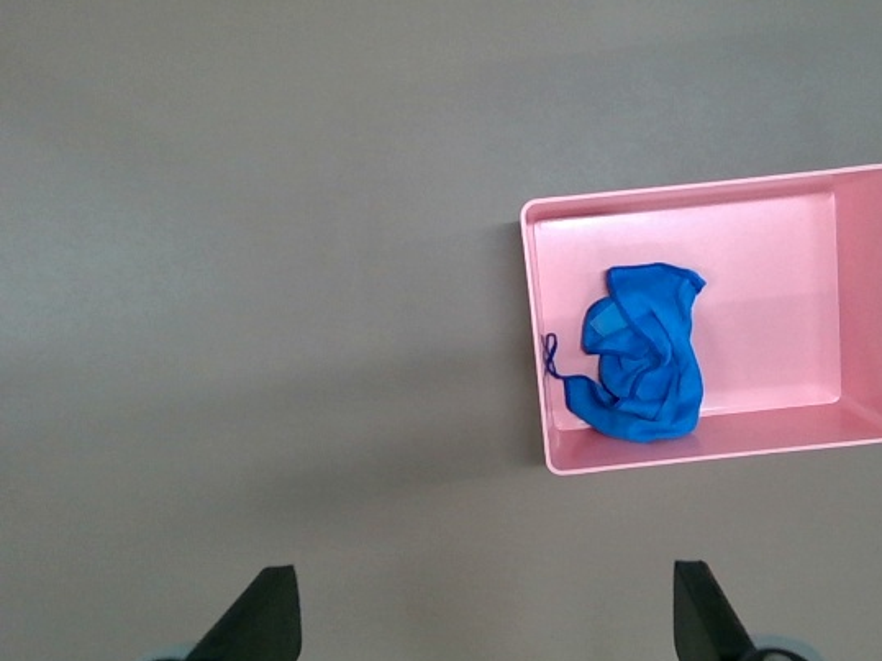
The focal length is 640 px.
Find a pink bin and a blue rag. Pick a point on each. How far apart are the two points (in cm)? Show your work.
Pink bin: pixel (795, 251), depth ≈ 63.4 cm
Blue rag: pixel (646, 397), depth ≈ 60.8 cm
Gap across the image ≈ 21.2 cm
Depth gap = 63.4 - 60.8 = 2.6 cm
Straight-line distance = √(gap across the image² + depth gap²) = √(21.2² + 2.6²) = 21.4 cm
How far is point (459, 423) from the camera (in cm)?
66.5
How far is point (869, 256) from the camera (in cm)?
57.6
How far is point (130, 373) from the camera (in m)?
0.659
